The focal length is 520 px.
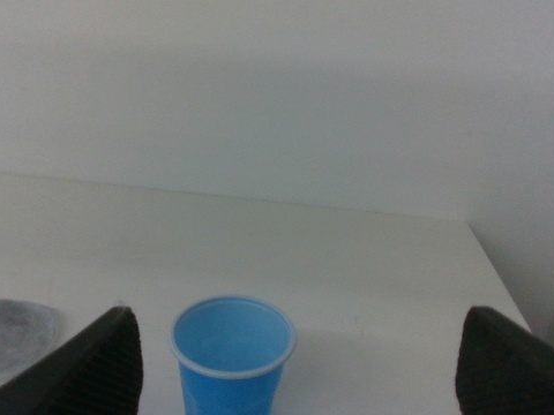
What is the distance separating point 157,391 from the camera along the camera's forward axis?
348mm

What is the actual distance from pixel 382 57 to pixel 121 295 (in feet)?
1.25

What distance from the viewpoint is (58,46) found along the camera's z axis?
0.60 m

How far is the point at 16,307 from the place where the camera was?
408mm

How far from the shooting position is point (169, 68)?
1.982 ft

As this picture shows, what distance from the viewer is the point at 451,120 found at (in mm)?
619

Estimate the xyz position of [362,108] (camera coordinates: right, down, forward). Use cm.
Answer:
(10.1, -11.6, 61.6)

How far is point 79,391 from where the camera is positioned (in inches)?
3.34

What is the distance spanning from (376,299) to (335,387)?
133 mm

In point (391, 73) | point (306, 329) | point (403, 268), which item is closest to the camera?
point (306, 329)

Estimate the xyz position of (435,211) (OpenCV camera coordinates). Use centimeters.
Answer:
(20.1, 0.5, 66.8)

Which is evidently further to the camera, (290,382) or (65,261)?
(65,261)

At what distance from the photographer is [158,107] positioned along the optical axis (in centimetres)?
62.5

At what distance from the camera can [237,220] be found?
61.0 centimetres

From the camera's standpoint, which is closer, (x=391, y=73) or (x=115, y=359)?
(x=115, y=359)

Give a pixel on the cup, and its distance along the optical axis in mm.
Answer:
(236,351), 337 mm

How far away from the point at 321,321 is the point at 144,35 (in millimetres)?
376

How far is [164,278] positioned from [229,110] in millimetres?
236
